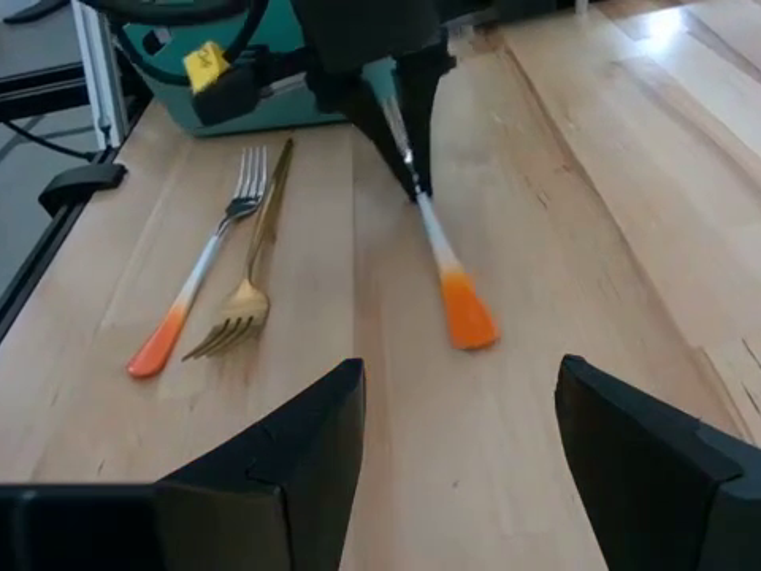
Input: Measure how far the gold fork at x=243, y=310 is from the gripper's fingertips. In mm, please. Roughly is fine.
Output: 181 mm
Input: How far sideways must you move the gripper to be aligned with the orange-handled fork at x=148, y=362? In mm, please. Roughly is fine.
Output: left by 140 mm
Input: Tell me the distance between the camera and the orange-handled fork at x=148, y=362. In mm, please. Roughly is fine.
Output: 244 mm
